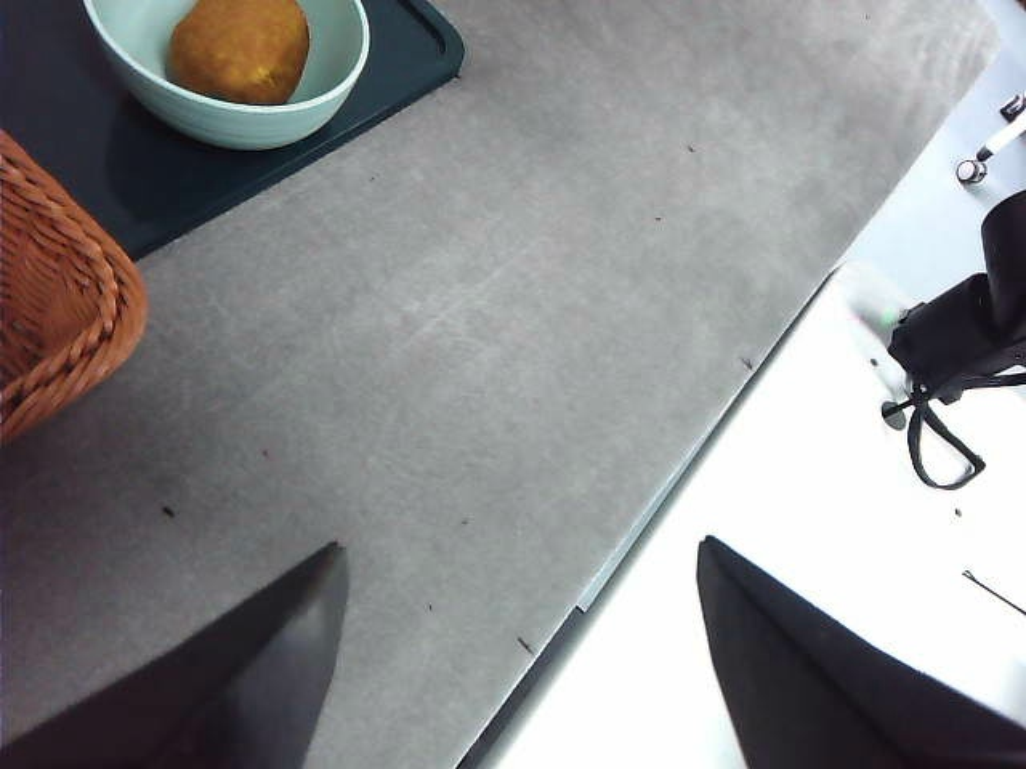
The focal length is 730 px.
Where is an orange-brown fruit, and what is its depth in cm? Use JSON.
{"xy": [241, 52], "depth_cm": 33.2}
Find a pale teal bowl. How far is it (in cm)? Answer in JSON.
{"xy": [133, 28], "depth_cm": 34.5}
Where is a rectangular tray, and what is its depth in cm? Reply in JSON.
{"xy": [151, 183], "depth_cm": 33.9}
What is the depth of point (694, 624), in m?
0.36
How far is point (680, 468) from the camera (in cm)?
39.8
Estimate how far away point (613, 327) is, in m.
0.41
